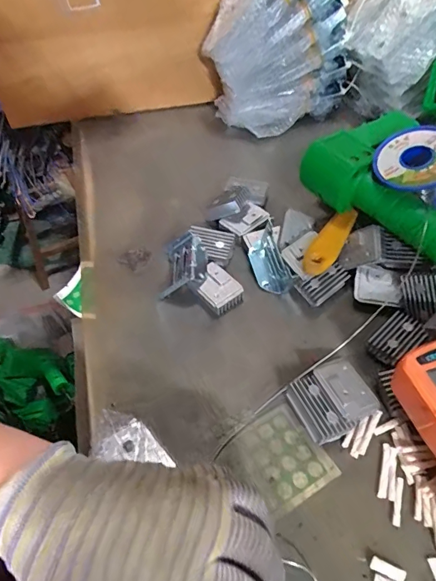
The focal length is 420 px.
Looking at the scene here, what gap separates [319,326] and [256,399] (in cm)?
8.8

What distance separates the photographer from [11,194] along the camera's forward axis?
1509mm

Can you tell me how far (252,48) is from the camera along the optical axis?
48.7cm

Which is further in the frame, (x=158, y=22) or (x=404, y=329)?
(x=158, y=22)

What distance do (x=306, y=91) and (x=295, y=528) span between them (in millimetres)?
491

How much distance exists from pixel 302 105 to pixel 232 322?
1.124 ft

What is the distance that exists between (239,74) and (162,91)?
15.1 centimetres

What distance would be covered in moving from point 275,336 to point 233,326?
3.6 centimetres

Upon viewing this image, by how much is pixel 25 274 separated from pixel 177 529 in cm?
132.5

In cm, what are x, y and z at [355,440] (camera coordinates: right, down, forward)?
(9.7, 10.6, 30.0)

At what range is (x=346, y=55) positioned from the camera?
53.0 cm

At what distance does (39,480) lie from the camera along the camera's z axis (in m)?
0.215

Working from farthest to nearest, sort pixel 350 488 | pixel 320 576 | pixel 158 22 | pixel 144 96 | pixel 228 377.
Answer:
1. pixel 144 96
2. pixel 158 22
3. pixel 228 377
4. pixel 350 488
5. pixel 320 576

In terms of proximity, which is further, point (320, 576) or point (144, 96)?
point (144, 96)

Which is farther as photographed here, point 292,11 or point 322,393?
point 292,11

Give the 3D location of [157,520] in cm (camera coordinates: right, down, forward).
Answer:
(-2.8, 10.7, 19.7)

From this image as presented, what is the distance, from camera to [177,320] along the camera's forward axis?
36.6 centimetres

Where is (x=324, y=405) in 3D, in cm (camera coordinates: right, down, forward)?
(7.6, 8.2, 30.1)

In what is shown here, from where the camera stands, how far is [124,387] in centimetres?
32.9

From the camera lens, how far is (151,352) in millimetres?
351

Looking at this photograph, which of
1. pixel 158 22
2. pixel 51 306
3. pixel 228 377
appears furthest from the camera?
pixel 51 306

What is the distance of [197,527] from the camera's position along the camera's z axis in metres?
0.201

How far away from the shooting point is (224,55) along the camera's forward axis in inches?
19.85
